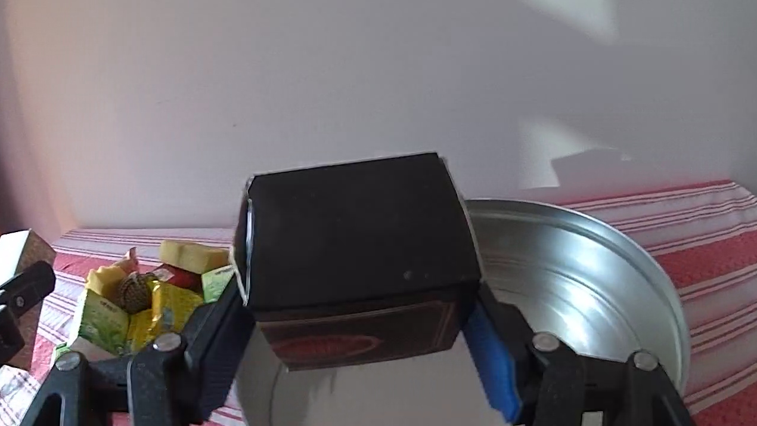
Which way the open tin at 604,306 moves to reach the black box at 360,247, left or right in the image: left.
the open tin at 604,306 is the destination; in depth from the camera, the black box at 360,247 goes farther
